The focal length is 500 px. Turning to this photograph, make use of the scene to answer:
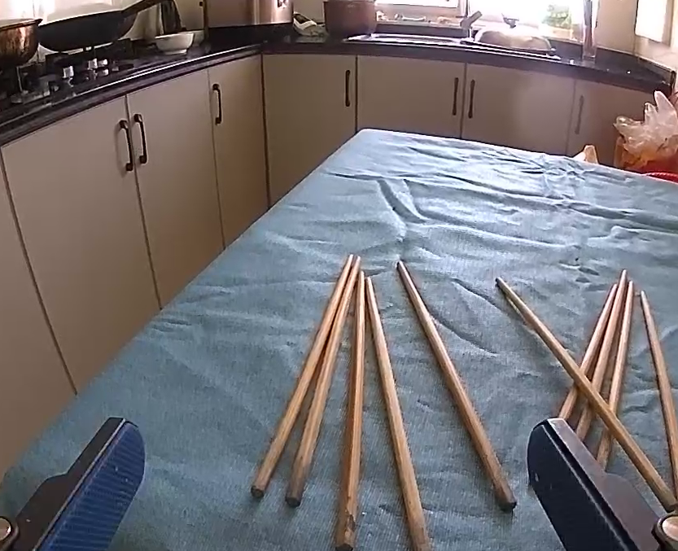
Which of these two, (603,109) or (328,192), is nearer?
(328,192)

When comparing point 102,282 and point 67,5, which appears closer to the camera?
point 102,282

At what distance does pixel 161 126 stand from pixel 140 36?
0.783 m

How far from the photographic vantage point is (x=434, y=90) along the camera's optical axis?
5.172 ft

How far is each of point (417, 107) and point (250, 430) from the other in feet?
5.068

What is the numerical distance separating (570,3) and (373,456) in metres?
2.179

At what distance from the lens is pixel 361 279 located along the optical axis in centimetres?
38.6

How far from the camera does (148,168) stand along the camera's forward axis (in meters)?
1.208

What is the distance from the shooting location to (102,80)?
1.049 m

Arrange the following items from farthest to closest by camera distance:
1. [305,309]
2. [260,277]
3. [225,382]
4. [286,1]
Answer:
[286,1] → [260,277] → [305,309] → [225,382]

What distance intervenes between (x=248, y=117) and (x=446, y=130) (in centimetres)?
68.8

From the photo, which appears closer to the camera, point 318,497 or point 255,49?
point 318,497

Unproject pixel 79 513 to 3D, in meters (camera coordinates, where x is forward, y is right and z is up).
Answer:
(0.076, -0.048, -0.044)

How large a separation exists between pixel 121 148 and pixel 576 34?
1.814 meters

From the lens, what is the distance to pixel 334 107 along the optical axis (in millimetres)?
1706

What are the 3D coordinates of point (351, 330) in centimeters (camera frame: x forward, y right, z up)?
(33.6, 0.8, -3.7)

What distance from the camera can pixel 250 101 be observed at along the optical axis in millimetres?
1678

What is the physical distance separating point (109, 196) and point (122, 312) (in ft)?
1.018

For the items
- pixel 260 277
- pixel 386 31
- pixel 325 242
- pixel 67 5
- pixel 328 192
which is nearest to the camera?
pixel 260 277

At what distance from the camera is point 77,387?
3.481ft

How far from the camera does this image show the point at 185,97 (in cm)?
129.2

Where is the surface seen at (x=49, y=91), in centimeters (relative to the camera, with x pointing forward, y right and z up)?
(96.4, -67.0, 42.9)

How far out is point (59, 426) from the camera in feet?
0.815
